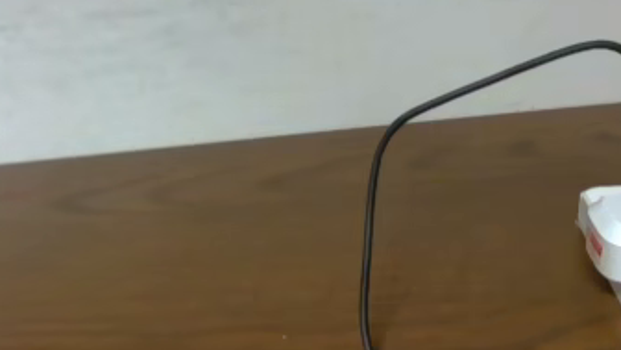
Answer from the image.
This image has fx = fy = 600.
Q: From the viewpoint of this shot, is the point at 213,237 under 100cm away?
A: Yes
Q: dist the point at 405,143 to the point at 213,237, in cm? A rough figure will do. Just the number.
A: 21
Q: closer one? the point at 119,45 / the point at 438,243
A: point at 438,243
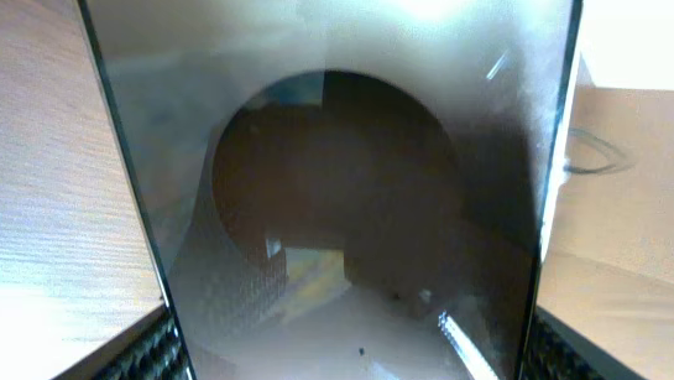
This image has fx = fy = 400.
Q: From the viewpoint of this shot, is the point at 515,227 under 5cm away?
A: No
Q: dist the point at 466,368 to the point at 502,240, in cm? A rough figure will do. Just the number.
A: 3
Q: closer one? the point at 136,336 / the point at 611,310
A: point at 136,336
